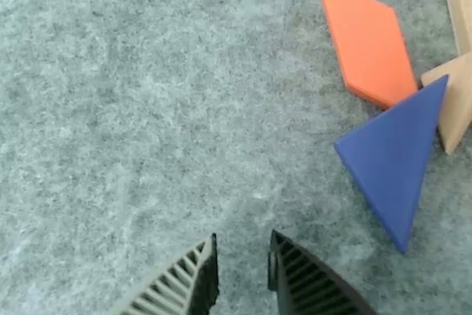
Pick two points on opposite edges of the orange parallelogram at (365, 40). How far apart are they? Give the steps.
Real size ≈ 2.6 cm
Edge pixels: (336, 49), (401, 31)
Size in the image = √((401 - 336)² + (49 - 31)²) = 67 px
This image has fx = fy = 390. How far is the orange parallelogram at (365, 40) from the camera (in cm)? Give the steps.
Distance from the camera = focal length × real size / size in the image = 390 × 2.6 / 67 = 15.1 cm
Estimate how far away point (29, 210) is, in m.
0.158
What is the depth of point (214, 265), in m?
0.122
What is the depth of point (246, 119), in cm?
16.3
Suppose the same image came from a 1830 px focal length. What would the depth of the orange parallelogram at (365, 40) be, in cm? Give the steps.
Distance from the camera = focal length × real size / size in the image = 1830 × 2.6 / 67 = 71.0 cm
